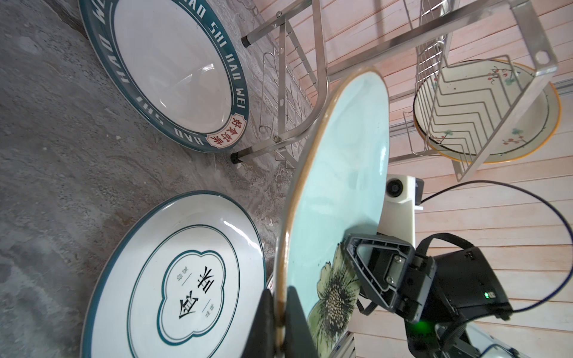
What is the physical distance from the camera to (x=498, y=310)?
197 millimetres

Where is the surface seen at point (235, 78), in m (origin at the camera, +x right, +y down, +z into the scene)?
(-0.071, -0.150, 0.306)

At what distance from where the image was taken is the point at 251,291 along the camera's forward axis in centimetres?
27.0

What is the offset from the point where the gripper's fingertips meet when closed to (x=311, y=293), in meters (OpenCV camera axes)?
(0.019, 0.017, 0.036)

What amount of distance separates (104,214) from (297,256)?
15.5 centimetres

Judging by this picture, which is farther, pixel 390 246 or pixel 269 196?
pixel 269 196

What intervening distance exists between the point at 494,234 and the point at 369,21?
0.716m

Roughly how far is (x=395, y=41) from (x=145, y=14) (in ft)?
0.859

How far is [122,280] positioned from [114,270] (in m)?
0.015

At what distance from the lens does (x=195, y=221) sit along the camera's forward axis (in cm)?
21.4

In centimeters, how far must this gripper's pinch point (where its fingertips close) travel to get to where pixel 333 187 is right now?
8.0

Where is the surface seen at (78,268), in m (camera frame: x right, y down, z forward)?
(-0.143, 0.056, 0.142)

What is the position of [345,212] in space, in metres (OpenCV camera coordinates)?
(0.053, 0.023, 0.168)

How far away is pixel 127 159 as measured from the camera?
17.9cm

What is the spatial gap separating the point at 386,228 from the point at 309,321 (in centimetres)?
14.6

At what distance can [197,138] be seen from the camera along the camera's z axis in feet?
0.751

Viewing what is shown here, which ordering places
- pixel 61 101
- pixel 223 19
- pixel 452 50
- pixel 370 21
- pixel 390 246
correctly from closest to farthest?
pixel 61 101, pixel 390 246, pixel 223 19, pixel 370 21, pixel 452 50

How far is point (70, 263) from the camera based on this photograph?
0.138 meters

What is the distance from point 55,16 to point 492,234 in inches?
39.96

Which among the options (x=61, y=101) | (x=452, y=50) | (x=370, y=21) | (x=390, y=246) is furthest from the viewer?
(x=452, y=50)

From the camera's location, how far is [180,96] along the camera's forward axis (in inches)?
9.06

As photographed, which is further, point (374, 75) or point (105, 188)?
point (105, 188)

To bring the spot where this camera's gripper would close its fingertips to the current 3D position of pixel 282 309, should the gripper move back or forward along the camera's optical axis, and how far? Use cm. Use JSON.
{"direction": "back", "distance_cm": 1.9}

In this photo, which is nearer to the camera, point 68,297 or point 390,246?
point 68,297

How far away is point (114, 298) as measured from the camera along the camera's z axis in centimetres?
14.5

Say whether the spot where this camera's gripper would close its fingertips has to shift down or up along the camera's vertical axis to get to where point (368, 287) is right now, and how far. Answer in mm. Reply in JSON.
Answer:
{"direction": "down", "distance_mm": 38}

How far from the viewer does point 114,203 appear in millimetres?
165
